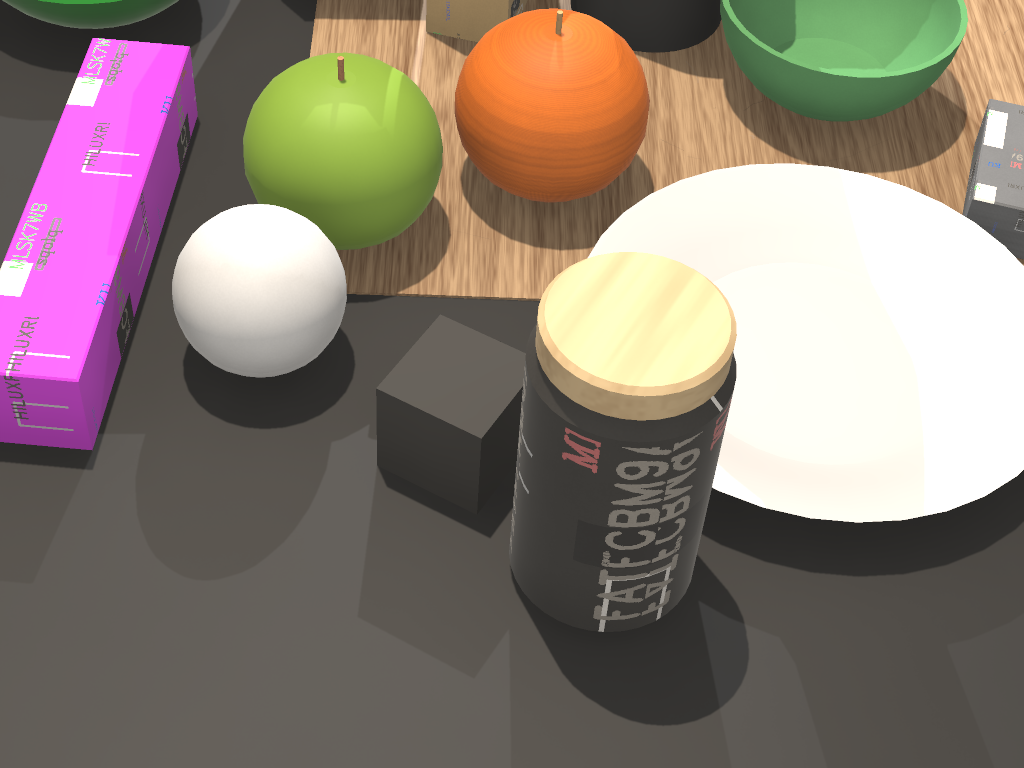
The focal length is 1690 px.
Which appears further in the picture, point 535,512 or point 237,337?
point 237,337

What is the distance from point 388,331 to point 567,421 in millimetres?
187

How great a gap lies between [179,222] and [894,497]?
32.0cm

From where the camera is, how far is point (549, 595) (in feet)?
1.907

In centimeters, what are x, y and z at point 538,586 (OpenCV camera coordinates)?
(0.9, 7.0, 58.3)

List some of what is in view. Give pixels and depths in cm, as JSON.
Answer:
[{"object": "plate", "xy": [850, 338], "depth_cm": 68.8}, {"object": "bowl", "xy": [845, 49], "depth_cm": 81.8}]

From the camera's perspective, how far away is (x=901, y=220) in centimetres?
71.8

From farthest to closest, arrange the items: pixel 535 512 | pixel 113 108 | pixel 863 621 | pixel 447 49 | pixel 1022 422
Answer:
pixel 447 49, pixel 113 108, pixel 1022 422, pixel 863 621, pixel 535 512

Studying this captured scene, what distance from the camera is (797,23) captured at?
2.692 ft

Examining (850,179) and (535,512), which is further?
(850,179)

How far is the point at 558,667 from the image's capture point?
58.3 cm

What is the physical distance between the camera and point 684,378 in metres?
0.501

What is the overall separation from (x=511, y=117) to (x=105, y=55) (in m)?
0.184

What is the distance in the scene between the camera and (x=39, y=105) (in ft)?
2.519

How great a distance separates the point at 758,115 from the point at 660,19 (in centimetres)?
6.7

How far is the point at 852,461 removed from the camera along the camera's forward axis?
2.114 feet

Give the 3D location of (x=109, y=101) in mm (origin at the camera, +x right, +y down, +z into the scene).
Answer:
(-169, -119, 710)

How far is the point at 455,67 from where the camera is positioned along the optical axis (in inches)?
31.50
